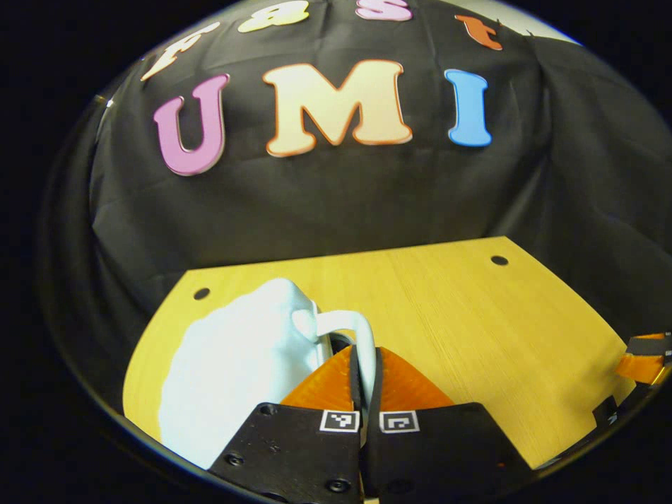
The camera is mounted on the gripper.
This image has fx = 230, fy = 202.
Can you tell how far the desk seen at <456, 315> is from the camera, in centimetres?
From the lens, the desk seen at <456, 315> is about 36.6 cm away.
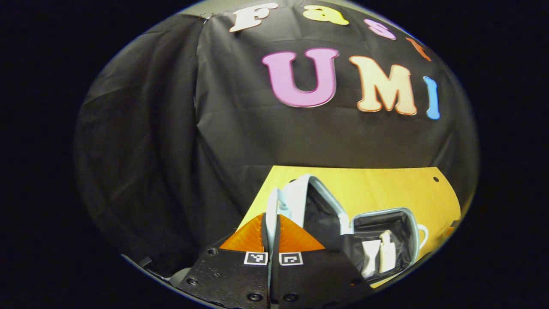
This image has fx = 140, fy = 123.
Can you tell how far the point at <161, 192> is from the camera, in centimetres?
From the lens, the point at <161, 192> is about 48.5 cm away.
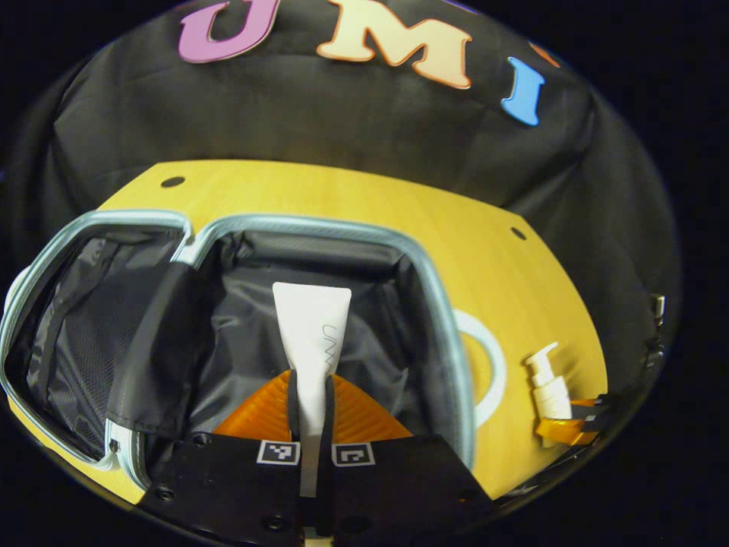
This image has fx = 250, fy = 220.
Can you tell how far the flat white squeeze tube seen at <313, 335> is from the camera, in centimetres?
From the lens, the flat white squeeze tube seen at <313, 335> is about 14.8 cm away.
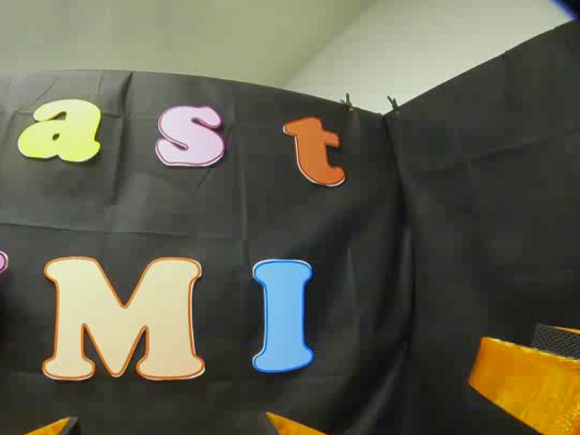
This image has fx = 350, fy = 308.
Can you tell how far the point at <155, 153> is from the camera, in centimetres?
From the lens, the point at <155, 153> is about 82.8 cm away.
